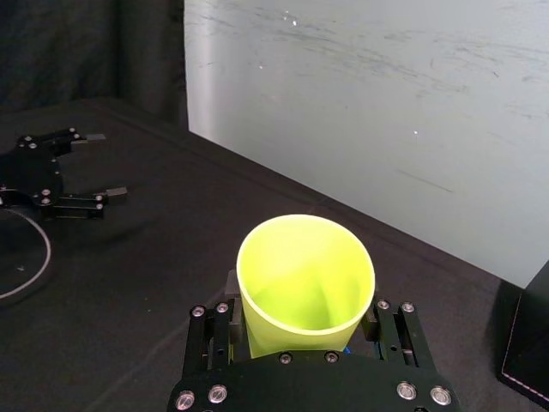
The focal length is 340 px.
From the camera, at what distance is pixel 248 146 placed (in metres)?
0.97

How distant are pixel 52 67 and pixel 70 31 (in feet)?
0.26

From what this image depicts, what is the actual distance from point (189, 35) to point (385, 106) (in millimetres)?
594

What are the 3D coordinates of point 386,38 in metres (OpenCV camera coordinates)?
(0.200, -0.319, 0.617)

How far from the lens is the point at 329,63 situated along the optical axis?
0.71 metres

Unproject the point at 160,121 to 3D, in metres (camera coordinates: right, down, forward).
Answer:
(-0.237, -0.182, 0.683)

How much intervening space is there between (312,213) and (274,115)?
1.484 ft

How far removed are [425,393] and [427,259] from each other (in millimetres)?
350

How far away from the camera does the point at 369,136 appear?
28.40 inches

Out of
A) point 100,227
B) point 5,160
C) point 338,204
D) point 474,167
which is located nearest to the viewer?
point 5,160

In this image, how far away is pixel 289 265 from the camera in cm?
18.8

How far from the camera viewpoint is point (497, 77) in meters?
0.54

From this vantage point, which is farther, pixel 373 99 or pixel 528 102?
pixel 373 99

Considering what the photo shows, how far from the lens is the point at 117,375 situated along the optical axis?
279mm

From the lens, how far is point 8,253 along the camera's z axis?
14.50 inches

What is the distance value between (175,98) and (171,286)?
639 mm

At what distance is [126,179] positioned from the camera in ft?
1.66

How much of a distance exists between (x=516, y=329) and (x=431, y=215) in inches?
15.69

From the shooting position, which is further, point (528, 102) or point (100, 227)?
point (528, 102)

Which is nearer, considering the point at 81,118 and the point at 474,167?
the point at 474,167

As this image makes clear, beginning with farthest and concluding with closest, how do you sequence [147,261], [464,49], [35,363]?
[464,49]
[147,261]
[35,363]

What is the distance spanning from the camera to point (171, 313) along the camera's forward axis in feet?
1.09

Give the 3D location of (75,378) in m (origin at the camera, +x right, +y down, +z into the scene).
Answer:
(-0.166, 0.137, 0.273)
